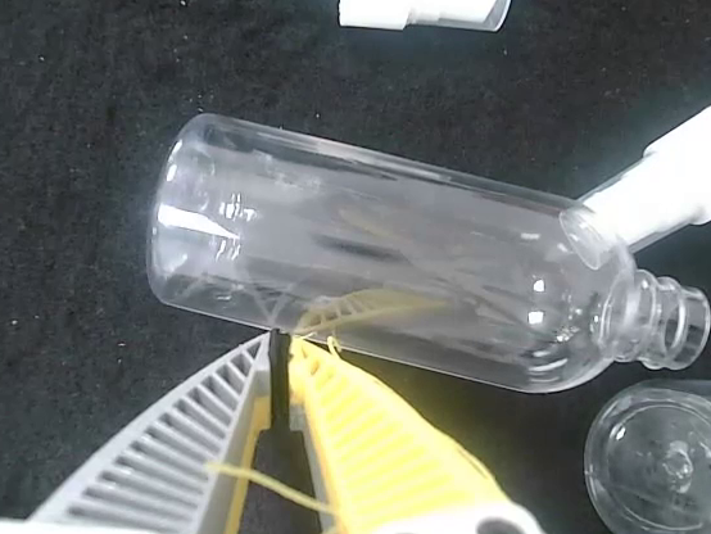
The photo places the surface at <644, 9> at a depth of 16.9 centimetres.
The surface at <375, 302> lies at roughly 12.3 centimetres from the camera.
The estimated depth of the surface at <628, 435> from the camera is 14.7 centimetres.
